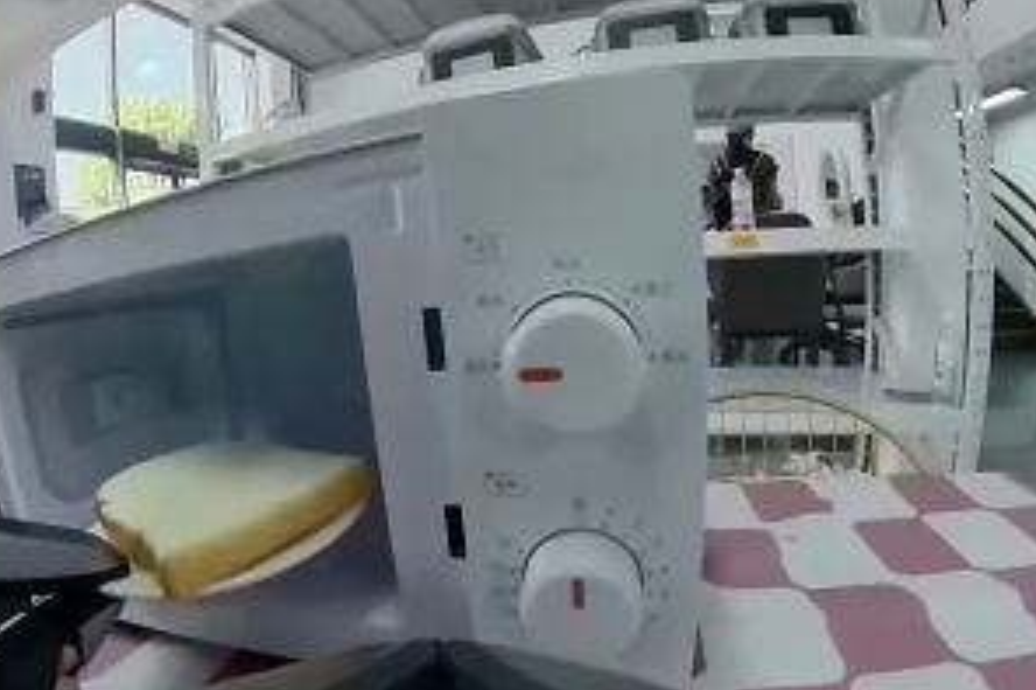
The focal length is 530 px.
Ignore everything else; how wide is the dial seen at x=575, y=366?
[1] 3.6 centimetres [2] 1.7 centimetres
1
How far is the dial seen at x=575, y=366 from where the picture was taken?
[1] 13.2 centimetres [2] 38.1 centimetres [3] 22.5 centimetres
1
